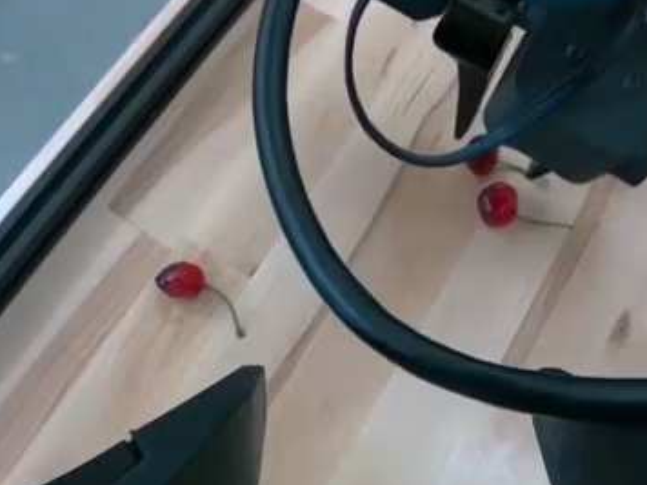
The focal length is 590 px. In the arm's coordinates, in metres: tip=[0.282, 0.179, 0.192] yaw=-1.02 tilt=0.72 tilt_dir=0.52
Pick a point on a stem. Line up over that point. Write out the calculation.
Stem: pixel (240, 331)
Spot straight below the gripper: (402, 392)
Gap right in the image: about -0.061 m
Gap up in the image: about 0.067 m
Image right, in the arm's axes = (cos(yaw), sin(yaw)) = (cos(-1.02), sin(-1.02)) = (0.523, -0.852)
Image up, in the arm's axes = (-sin(yaw), cos(yaw)) = (0.852, 0.523)
Move = gap right * image right + gap up * image up = -0.061 * (0.523, -0.852) + 0.067 * (0.852, 0.523) = (0.025, 0.087) m
Goal = tip + move = (0.282, 0.179) + (0.025, 0.087) = (0.307, 0.266) m
Length of the move = sqrt(0.025^2 + 0.087^2) = 0.091 m
Lined up already (within 0.02 m)? 0.091 >= 0.02, so no
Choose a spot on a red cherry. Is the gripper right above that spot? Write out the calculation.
Red cherry: pixel (498, 193)
Spot straight below the gripper: (402, 392)
Gap right in the image: about 0.072 m
Gap up in the image: about 0.136 m
Image right, in the arm's axes = (cos(yaw), sin(yaw)) = (cos(-1.02), sin(-1.02)) = (0.523, -0.852)
Image up, in the arm's axes = (-sin(yaw), cos(yaw)) = (0.852, 0.523)
Move = gap right * image right + gap up * image up = 0.072 * (0.523, -0.852) + 0.136 * (0.852, 0.523) = (0.154, 0.010) m
Goal = tip + move = (0.282, 0.179) + (0.154, 0.010) = (0.436, 0.189) m
Length of the move = sqrt(0.154^2 + 0.010^2) = 0.154 m
Lined up (within 0.02 m)? 0.154 >= 0.02, so no
